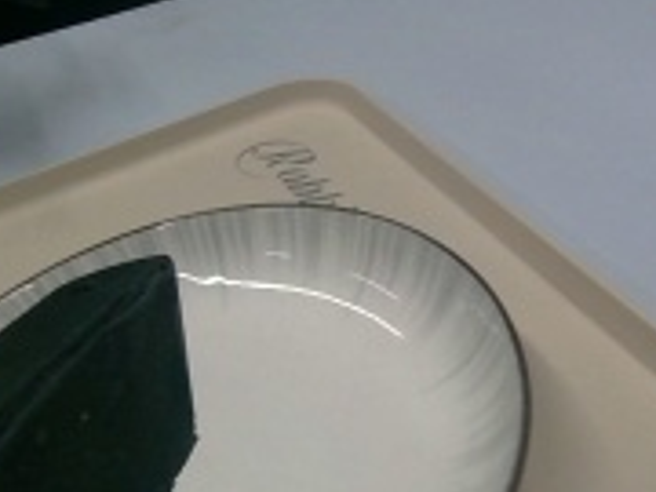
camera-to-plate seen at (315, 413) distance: 9.9 inches
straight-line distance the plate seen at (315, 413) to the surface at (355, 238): 2.3 inches
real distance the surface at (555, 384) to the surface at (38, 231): 9.2 inches
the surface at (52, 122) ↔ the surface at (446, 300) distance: 11.1 inches
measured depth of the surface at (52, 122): 17.7 inches
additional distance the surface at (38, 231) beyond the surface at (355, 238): 3.7 inches
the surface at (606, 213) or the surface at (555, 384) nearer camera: The surface at (555, 384)
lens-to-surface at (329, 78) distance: 15.8 inches
